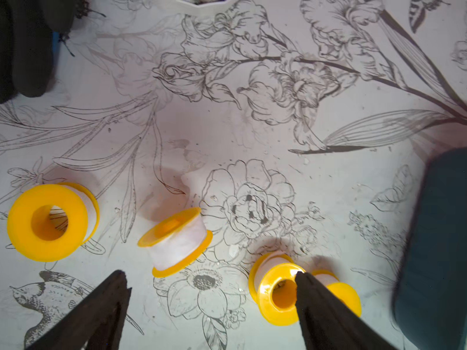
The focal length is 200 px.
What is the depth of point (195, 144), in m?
0.200
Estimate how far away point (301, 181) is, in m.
0.217
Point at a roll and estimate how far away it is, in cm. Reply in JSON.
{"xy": [46, 244], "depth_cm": 15.9}
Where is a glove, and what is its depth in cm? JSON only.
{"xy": [5, 64], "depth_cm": 15.9}
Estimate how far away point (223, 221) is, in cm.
20.5
